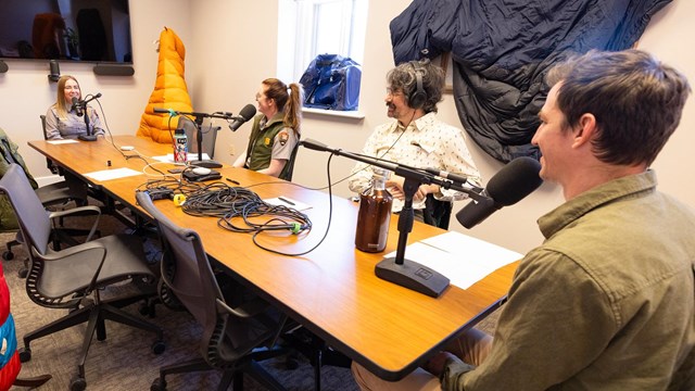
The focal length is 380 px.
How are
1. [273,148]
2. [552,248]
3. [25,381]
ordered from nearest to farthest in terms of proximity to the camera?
[552,248] < [25,381] < [273,148]

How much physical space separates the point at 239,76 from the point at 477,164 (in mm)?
2921

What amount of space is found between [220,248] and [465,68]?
6.19 ft

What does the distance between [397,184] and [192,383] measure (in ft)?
3.98

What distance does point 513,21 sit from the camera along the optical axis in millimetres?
2166

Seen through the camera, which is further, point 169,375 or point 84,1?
point 84,1

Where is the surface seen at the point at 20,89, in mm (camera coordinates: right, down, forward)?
(-3262, -1055, 3830)

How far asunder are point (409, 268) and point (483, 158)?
1.66 m

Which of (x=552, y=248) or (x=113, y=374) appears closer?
(x=552, y=248)

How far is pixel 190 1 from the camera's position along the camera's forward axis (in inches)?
187

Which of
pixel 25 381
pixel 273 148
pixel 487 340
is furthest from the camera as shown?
pixel 273 148

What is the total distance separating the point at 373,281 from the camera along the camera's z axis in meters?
1.09

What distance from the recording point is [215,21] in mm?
4484

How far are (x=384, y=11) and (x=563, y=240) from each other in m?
2.65

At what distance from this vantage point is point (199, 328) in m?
1.99

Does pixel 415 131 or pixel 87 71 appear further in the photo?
pixel 87 71

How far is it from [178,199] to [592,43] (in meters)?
2.13

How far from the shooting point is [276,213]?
1.61m

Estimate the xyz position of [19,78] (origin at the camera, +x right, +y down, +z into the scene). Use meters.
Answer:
(-3.25, -1.15, 3.80)

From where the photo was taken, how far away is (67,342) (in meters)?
1.81

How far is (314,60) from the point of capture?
3.54 metres

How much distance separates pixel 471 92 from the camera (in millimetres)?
2410

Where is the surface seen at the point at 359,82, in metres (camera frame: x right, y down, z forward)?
(0.11, -1.00, 3.39)
